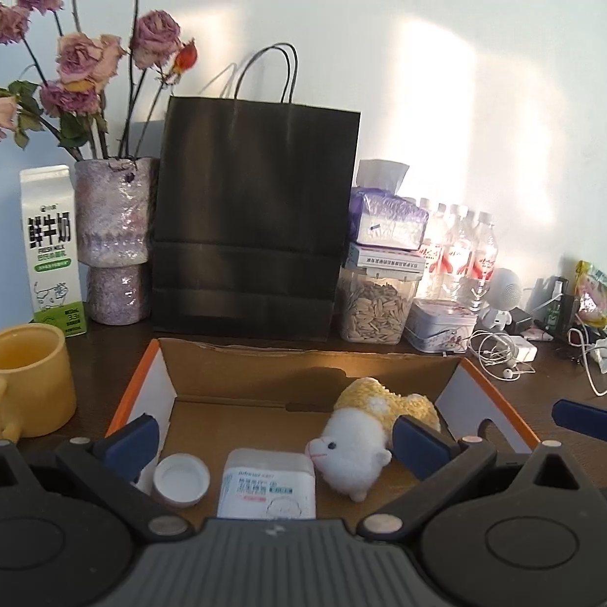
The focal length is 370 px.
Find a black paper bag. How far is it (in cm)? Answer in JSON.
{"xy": [254, 221], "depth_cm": 46.8}
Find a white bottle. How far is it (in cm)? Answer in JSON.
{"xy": [181, 479], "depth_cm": 25.0}
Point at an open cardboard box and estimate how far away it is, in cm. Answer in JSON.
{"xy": [308, 361], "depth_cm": 36.0}
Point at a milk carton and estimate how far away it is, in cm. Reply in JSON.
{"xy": [53, 251], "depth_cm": 40.2}
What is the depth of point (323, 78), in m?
0.478
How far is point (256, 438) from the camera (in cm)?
33.4
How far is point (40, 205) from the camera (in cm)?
36.7
